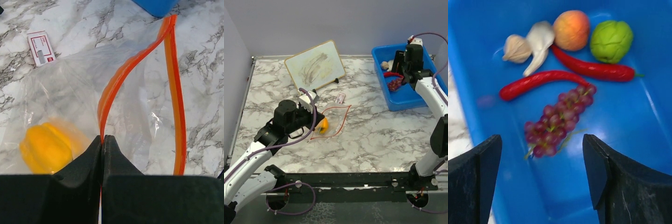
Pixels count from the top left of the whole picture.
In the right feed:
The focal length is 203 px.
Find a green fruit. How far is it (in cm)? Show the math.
Location: (611, 40)
Endpoints: (609, 63), (613, 20)
Size in pixels = sqrt((613 - 609)^2 + (63 - 20)^2) = 43 px
Actual size: about 6.6 cm
Depth = focal length * actual size / size in pixels = 203 * 6.6 / 43 = 31.2 cm
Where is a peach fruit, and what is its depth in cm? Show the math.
Location: (571, 29)
Endpoints: (554, 30), (589, 30)
Size in pixels = 589 - 554 = 35 px
Actual size: about 5.8 cm
Depth = focal length * actual size / size in pixels = 203 * 5.8 / 35 = 33.6 cm
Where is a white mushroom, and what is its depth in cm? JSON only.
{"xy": [539, 41], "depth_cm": 35.0}
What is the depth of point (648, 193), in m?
0.05
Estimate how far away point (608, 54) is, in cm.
32.2
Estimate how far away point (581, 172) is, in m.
0.34
